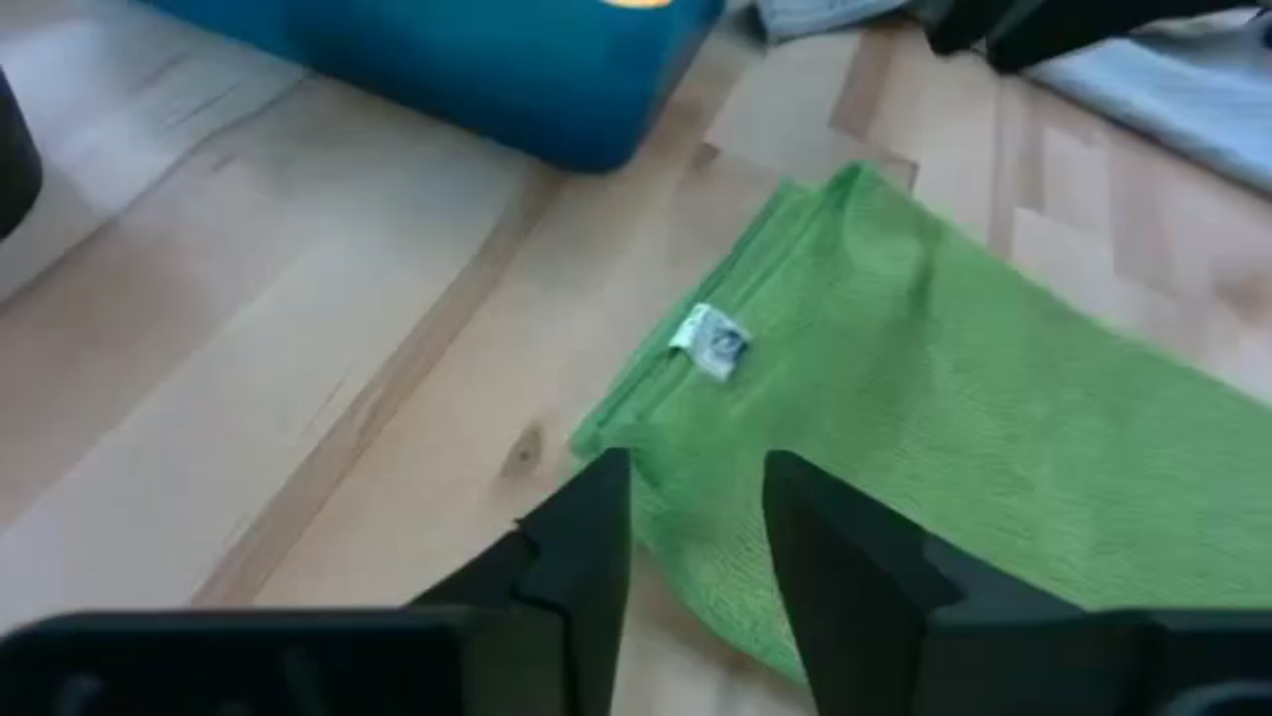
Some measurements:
In the real world, how wide is the small tag, in m?
0.020 meters
In this picture, how far from the camera is the teal bin, in m?
0.206 meters
Report the depth value at the small tag. I need it in m.
0.189 meters
depth from camera for the lime green towel
I need it in m.
0.203 meters
